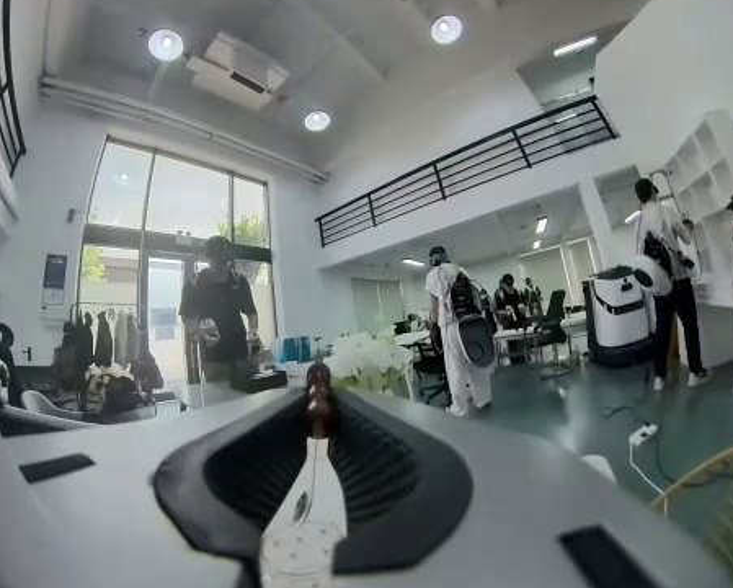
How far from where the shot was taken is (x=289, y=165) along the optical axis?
191.41 inches

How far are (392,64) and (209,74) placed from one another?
3.555 m

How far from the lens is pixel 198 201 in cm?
360.9

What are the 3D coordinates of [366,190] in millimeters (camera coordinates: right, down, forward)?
(46, -2166, 4924)

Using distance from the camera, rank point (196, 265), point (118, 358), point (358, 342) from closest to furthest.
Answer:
point (358, 342) → point (118, 358) → point (196, 265)

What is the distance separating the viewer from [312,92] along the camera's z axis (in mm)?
4092

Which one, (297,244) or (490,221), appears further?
(297,244)

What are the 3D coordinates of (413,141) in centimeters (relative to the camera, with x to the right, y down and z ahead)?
(99.9, -288.1, 425.7)

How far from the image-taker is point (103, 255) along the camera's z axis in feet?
7.416

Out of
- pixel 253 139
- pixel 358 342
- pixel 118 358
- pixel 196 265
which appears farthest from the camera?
pixel 253 139

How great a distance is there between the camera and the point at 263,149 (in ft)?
13.694

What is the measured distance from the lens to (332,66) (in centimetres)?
361.3

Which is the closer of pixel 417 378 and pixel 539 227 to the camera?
pixel 417 378

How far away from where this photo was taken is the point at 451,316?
225.8cm

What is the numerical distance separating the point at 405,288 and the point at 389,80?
5.475 meters

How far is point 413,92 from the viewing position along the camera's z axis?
409.5cm

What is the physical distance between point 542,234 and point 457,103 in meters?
3.151

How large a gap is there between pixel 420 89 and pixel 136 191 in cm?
558.9

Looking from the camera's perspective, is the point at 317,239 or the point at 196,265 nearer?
the point at 196,265

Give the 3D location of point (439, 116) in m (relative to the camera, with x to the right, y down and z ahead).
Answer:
(1.483, -3.207, 3.923)

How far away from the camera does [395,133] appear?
4.453 m

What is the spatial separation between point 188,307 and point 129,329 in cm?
188.3

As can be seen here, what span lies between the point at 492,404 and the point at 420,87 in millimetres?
5394
